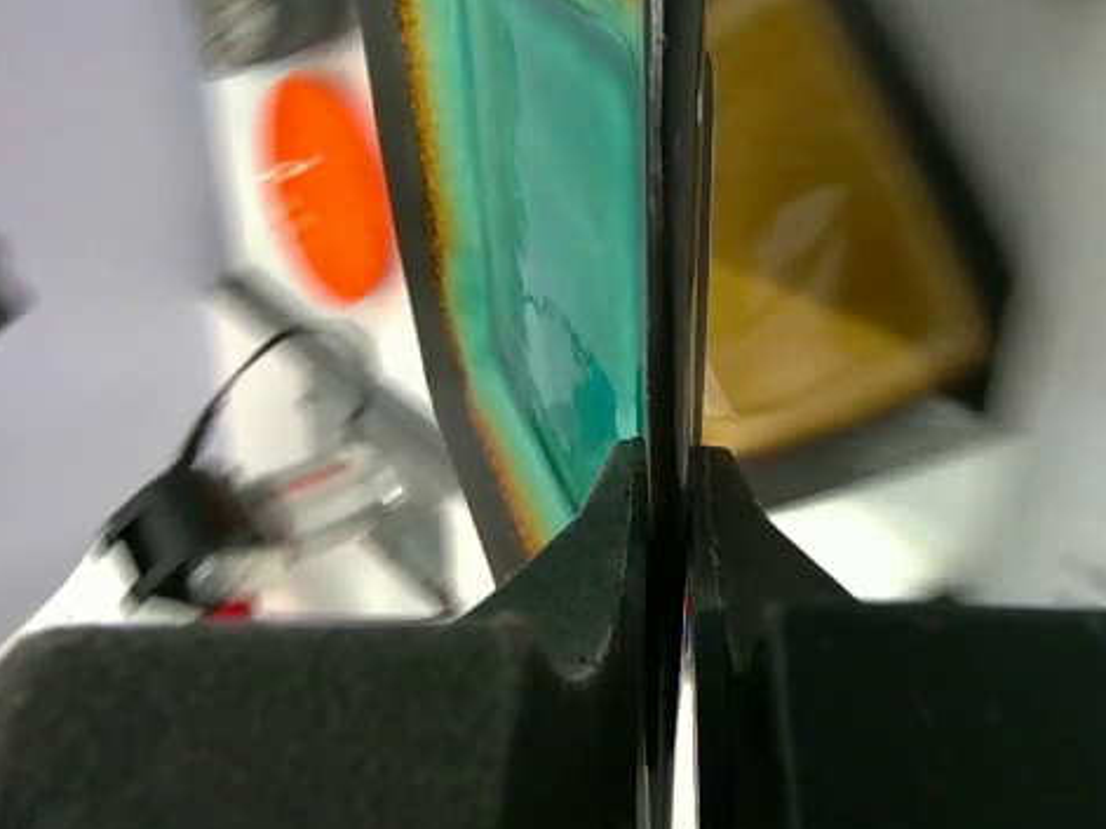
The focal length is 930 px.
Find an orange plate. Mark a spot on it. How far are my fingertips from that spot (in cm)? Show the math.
Where the fingertips would meet: at (663, 466), depth ≈ 14.9 cm
Orange plate: at (327, 210), depth ≈ 60.6 cm
Ahead = object depth − fingertip depth = 60.6 − 14.9 = 45.7 cm
Right of the fingertips ≈ -22.7 cm
Down from the fingertips ≈ -9.6 cm
Straight-line distance = √(ahead² + right² + down²) = √(45.7² + (-22.7)² + (-9.6)²) = 51.9 cm
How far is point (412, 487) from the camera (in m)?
0.635
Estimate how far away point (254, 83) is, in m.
0.657
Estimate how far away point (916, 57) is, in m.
0.284
